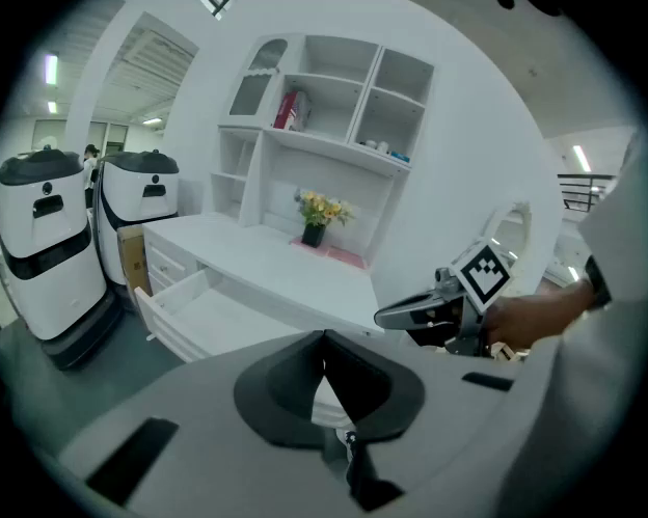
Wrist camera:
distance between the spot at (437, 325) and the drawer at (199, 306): 59 centimetres
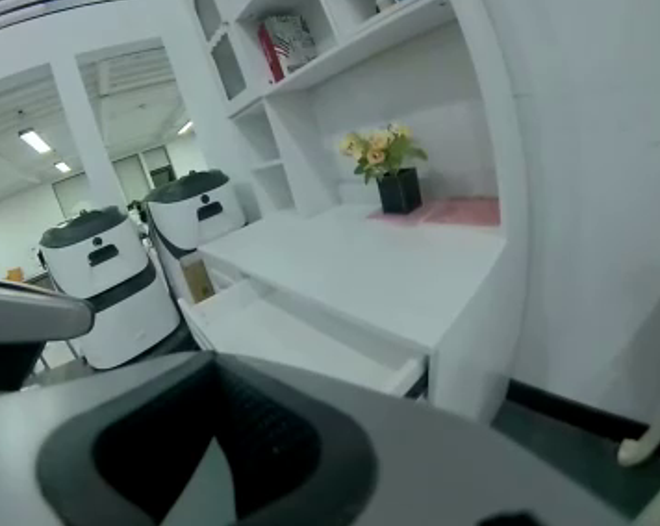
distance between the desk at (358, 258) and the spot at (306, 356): 26 centimetres
